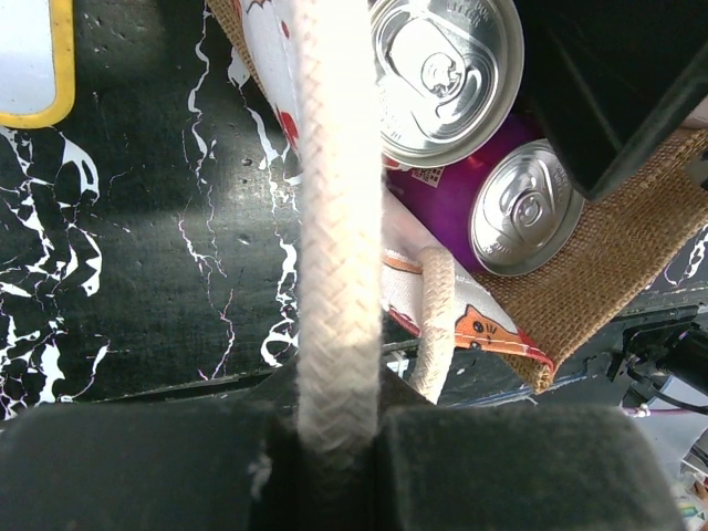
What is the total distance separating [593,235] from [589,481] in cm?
16.8

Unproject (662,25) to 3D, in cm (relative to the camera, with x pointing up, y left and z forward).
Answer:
(5.6, -7.3, 9.9)

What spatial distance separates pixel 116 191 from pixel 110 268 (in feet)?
0.134

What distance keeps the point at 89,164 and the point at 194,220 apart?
0.054 metres

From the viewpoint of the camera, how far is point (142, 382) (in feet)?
0.844

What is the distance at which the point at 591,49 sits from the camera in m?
0.116

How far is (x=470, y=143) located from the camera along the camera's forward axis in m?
0.138

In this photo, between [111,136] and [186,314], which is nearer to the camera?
[111,136]

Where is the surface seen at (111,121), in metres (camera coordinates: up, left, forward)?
(0.067, 0.107, 0.195)

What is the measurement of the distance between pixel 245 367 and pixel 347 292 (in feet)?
0.804

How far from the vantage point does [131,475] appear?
0.101 ft

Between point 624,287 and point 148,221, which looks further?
point 148,221

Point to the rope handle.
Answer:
[337,222]

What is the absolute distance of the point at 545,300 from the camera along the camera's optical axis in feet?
0.551

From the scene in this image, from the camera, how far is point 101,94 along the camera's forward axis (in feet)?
0.620

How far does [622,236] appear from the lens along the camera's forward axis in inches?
6.54

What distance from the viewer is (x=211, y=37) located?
19.7cm
